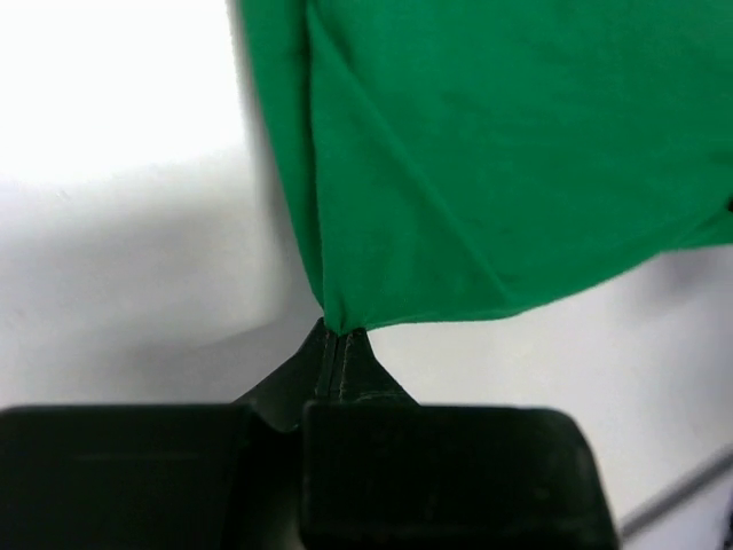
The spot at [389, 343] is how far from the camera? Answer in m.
around 0.190 m

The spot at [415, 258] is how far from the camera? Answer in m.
around 0.167 m

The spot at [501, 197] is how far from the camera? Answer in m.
around 0.180 m

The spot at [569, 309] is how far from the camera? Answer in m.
around 0.232 m

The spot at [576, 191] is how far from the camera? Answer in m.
around 0.190 m

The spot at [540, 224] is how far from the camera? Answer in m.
around 0.186 m

